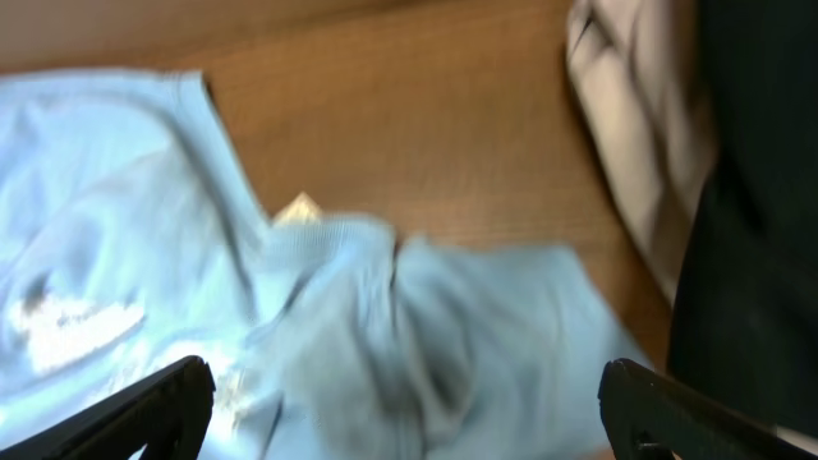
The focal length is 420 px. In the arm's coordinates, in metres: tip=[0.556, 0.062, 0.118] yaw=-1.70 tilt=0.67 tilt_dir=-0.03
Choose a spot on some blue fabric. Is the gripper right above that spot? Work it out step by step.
Blue fabric: pixel (424, 353)
Where the gripper would land: (423, 352)
Gap right in the image ~ 0.000 m
Gap up in the image ~ -0.001 m
Image right, in the arm's axes = (cos(yaw), sin(yaw)) = (cos(-1.70), sin(-1.70)) = (-0.129, -0.992)
Image up, in the arm's axes = (-sin(yaw), cos(yaw)) = (0.992, -0.129)
Move = gap right * image right + gap up * image up = 0.000 * (-0.129, -0.992) + (-0.001) * (0.992, -0.129) = (-0.001, 0.000) m
New position = tip + move = (0.556, 0.062) + (-0.001, 0.000) = (0.555, 0.062) m
Length of the move = sqrt((-0.001)**2 + 0.000**2) = 0.001 m
Lined up (within 0.02 m)? 0.001 < 0.02, so yes
